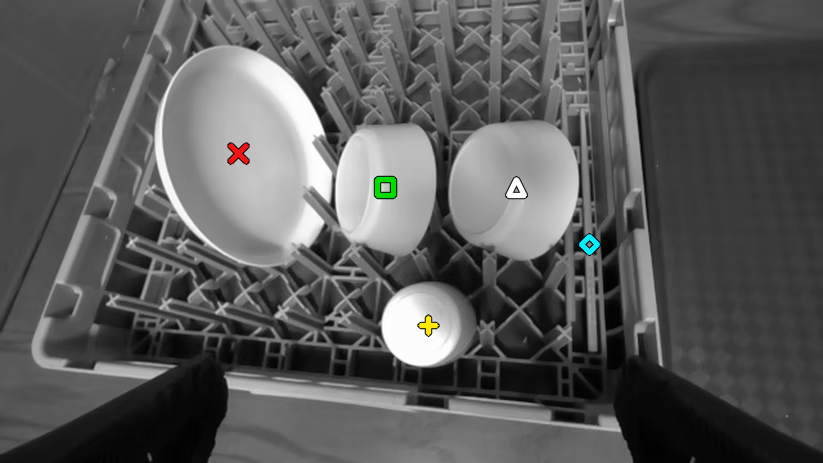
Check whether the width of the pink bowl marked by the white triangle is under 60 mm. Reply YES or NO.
NO
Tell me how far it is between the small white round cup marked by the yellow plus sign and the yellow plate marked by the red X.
220 mm
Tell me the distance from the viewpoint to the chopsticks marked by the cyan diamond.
371 mm
